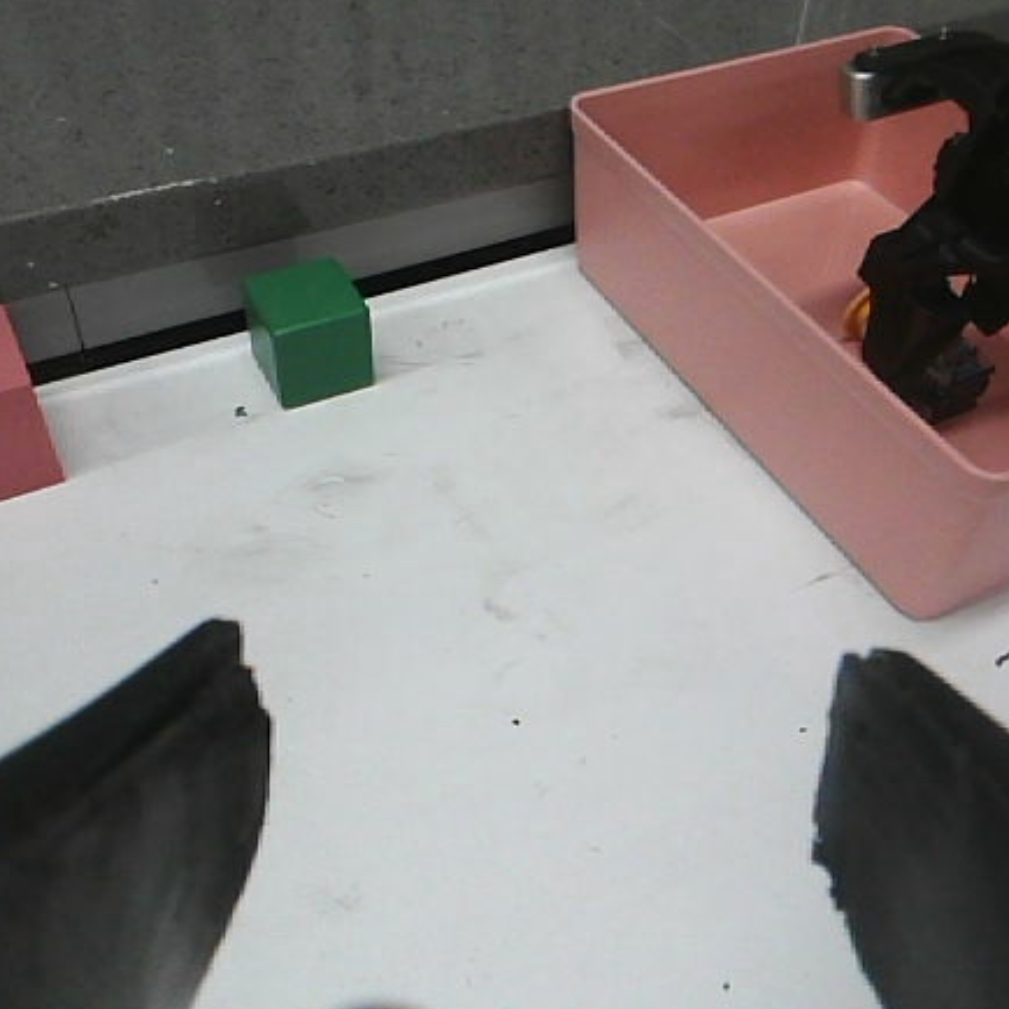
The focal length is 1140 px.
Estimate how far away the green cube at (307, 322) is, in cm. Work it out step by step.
True span ~ 6.4 cm
Endpoints: (294, 267), (326, 395)
Apparent span = sqrt((326 - 294)**2 + (395 - 267)**2) = 132 px
Depth = focal length * true span / apparent span = 1140 * 6.4 / 132 = 55.3 cm
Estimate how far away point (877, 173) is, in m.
0.742
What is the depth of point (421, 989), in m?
0.370
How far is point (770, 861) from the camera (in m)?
0.409
